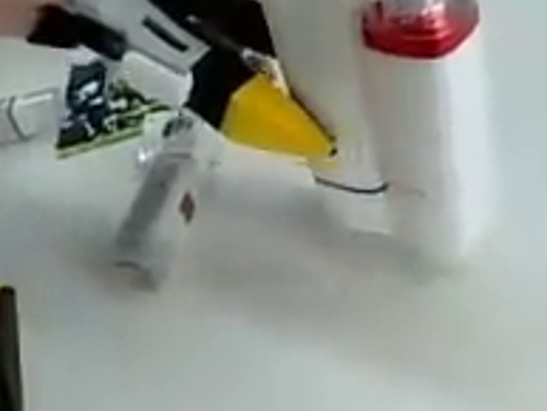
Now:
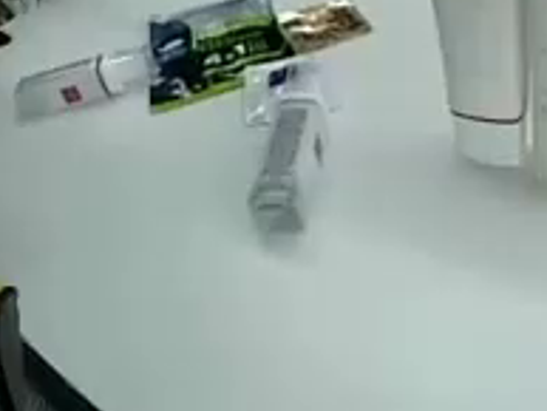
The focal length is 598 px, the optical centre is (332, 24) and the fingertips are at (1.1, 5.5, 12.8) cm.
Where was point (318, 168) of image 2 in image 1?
[185, 227]
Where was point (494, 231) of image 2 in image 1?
[366, 306]
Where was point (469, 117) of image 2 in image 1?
[331, 184]
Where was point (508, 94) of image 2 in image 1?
[366, 163]
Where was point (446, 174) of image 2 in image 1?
[320, 240]
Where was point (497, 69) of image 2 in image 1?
[351, 136]
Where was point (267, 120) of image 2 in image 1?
[145, 173]
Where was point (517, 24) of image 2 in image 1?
[362, 91]
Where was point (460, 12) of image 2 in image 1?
[302, 78]
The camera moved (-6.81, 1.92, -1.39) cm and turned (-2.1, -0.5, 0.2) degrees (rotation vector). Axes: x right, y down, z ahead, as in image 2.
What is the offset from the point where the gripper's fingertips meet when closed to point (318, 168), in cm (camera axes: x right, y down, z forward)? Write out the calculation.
In image 1: (185, 227)
Lens distortion: large, but it has little effect on this depth
With the camera's turn undone = (185, 227) rotated by (2.1, 0.5, -0.2) degrees = (193, 203)
Disparity in x = 193 - 318 = -125 px
Pixels from centre = 193 - 332 = -139 px
Depth = (focal length × move right - pixels from centre × move ahead) / disparity = (598 × (-6.81) - (-139) × (-1.39)) / (-125) = (-4072.38 - 193.21) / (-125) = -4265.59 / (-125) = 34.1 cm
Right of the camera ≈ -0.8 cm
Down from the camera ≈ 8.4 cm
From the fingertips = (right, down, depth) - fingertips = (-0.8, 8.4, 34.1) - (1.1, 5.5, 12.8) = (-1.9, 2.9, 21.3) cm
Would the fingertips close on that exact spot? no
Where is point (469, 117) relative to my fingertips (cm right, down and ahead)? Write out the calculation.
In image 1: (331, 184)
Lens distortion: small
With the camera's turn undone = (331, 184) rotated by (2.1, 0.5, -0.2) degrees = (337, 161)
Disparity in x = 337 - 469 = -132 px
Pixels from centre = 337 - 332 = 5 px
Depth = (focal length × move right - pixels from centre × move ahead) / disparity = (598 × (-6.81) - 5 × (-1.39)) / (-132) = (-4072.38 - (-6.95)) / (-132) = -4065.43 / (-132) = 30.8 cm
Right of the camera ≈ 7.2 cm
Down from the camera ≈ 5.0 cm
From the fingertips = (right, down, depth) - fingertips = (7.2, 5.0, 30.8) - (1.1, 5.5, 12.8) = (6.1, -0.5, 18.0) cm
Would the fingertips close on that exact spot? no
